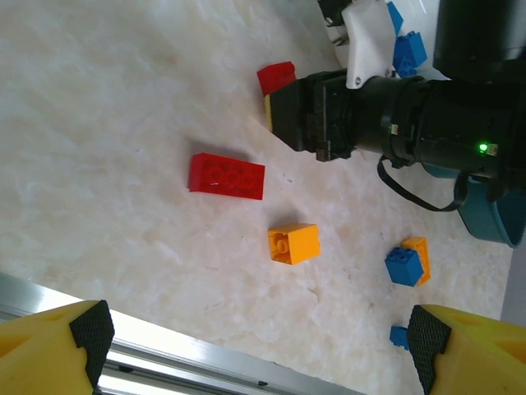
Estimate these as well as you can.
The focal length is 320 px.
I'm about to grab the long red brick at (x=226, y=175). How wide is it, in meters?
0.032 m

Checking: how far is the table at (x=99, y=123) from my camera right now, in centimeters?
23.5 cm

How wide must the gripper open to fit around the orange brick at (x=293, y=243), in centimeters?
5.0 cm

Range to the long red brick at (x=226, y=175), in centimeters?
27.0 cm

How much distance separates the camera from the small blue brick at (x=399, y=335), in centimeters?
44.0 cm

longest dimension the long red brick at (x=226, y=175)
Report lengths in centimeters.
6.7 cm

